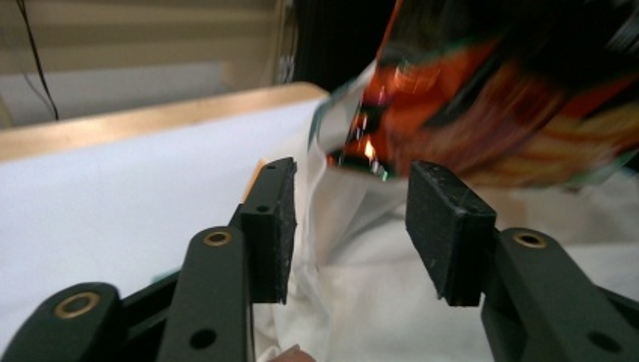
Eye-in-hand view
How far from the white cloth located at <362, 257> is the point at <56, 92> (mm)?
2136 millimetres
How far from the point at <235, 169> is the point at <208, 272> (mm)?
266 millimetres
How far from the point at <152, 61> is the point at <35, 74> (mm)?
405 millimetres
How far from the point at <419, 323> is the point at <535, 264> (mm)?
167 millimetres
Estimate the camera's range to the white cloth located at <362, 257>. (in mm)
249 millimetres
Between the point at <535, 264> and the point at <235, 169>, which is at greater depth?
the point at <235, 169>
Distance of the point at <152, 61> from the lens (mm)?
1394 millimetres
